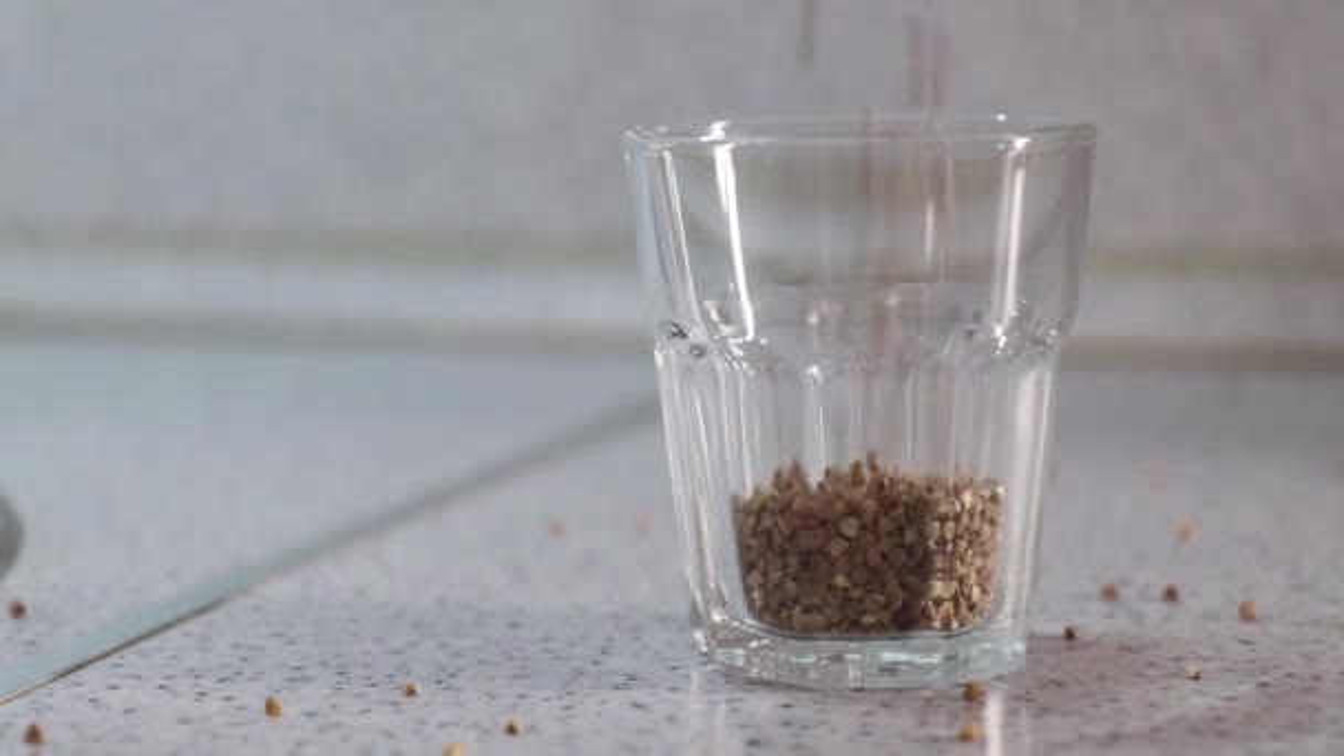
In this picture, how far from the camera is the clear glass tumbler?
It's roughly 53.2 centimeters from the lens.
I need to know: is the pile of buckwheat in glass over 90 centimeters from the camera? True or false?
False
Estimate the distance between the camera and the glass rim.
About 52.7 centimeters from the camera.
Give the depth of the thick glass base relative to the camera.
I'd estimate 51.8 centimeters.
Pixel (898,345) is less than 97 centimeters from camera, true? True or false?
True
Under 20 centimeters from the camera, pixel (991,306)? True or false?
False
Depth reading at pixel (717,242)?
Maybe 52.1 centimeters.
